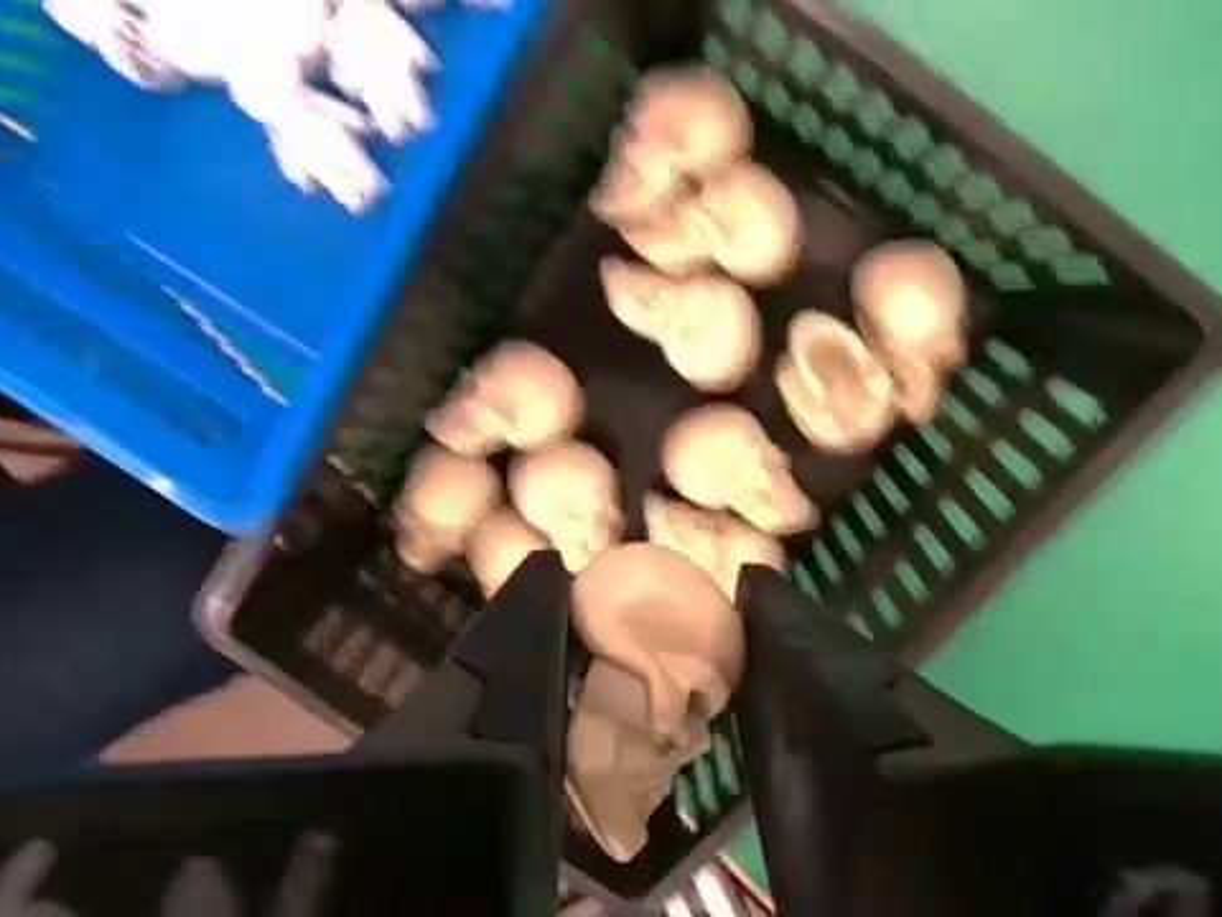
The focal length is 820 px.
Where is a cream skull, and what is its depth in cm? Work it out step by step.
Location: (729, 472)
Edges: (682, 415), (783, 534)
Size in the image = sqrt((783 - 682)**2 + (534 - 415)**2) = 156 px
True size ~ 3.2 cm
Distance from the camera = focal length * true size / size in the image = 820 * 3.2 / 156 = 16.8 cm
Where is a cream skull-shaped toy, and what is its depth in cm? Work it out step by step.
Location: (512, 406)
Edges: (467, 455), (560, 362)
Size in the image = sqrt((560 - 467)**2 + (455 - 362)**2) = 132 px
True size ~ 2.9 cm
Distance from the camera = focal length * true size / size in the image = 820 * 2.9 / 132 = 18.0 cm
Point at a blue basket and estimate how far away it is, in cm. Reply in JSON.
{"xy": [62, 220], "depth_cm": 19.0}
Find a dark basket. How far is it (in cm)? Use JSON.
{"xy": [1108, 332], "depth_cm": 13.4}
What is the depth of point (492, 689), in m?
0.070
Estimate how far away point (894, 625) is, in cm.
14.7
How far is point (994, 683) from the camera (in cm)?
18.9
